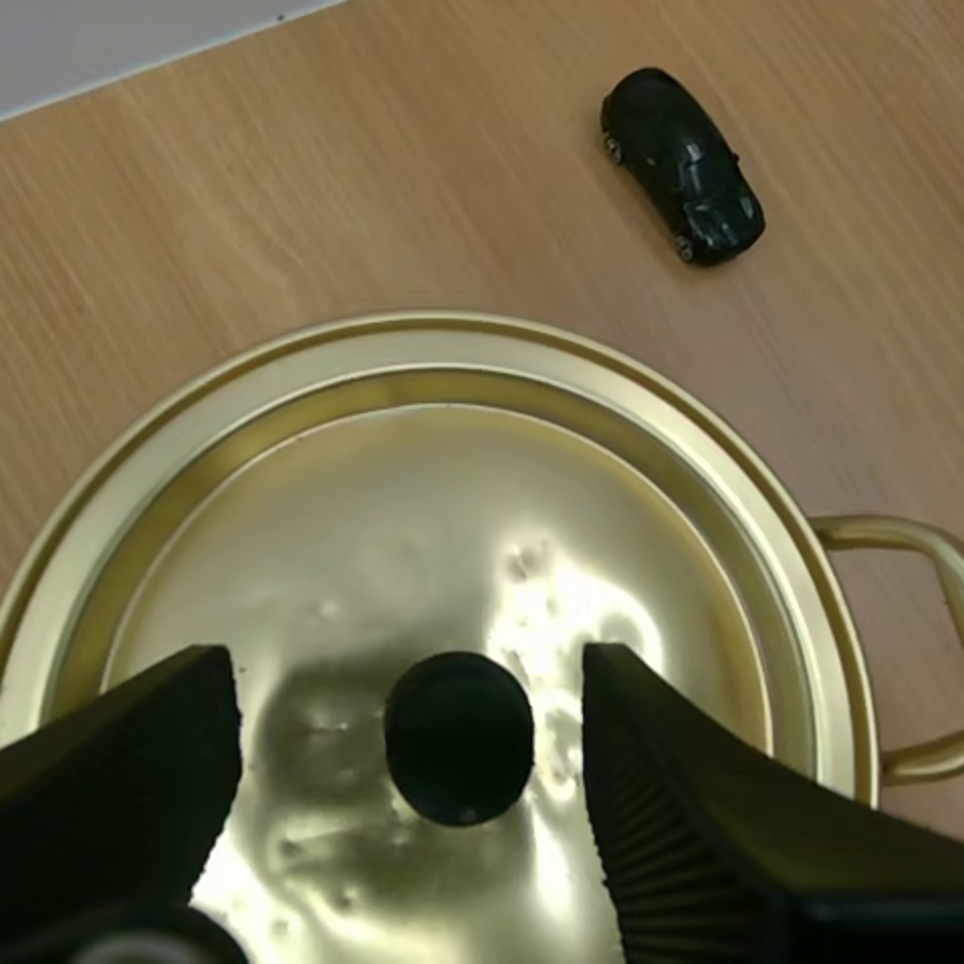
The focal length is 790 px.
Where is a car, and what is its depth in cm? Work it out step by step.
Pixel: (660, 132)
Opposite edges: (620, 80), (741, 252)
Span in the image = √((741 - 620)² + (252 - 80)²) = 210 px
True span ≈ 6.8 cm
Depth = focal length · true span / span in the image = 790 · 6.8 / 210 = 25.6 cm
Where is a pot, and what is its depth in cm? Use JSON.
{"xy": [378, 495], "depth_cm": 16.1}
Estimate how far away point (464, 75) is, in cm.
26.8
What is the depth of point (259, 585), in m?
0.152
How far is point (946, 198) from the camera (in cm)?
28.0
